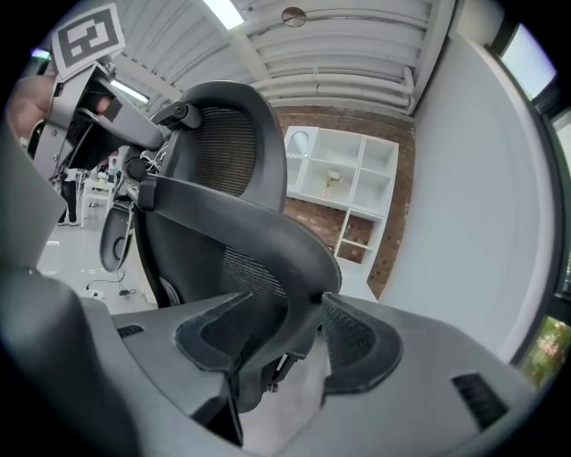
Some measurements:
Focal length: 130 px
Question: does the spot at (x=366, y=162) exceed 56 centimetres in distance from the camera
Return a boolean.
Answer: True

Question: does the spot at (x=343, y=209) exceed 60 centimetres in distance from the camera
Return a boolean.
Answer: True

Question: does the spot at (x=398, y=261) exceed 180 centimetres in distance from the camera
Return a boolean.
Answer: False

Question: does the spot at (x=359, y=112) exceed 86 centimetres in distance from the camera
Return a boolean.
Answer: True

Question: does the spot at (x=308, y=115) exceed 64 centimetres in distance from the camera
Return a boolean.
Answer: True

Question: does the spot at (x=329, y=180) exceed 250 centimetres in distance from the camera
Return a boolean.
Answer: False

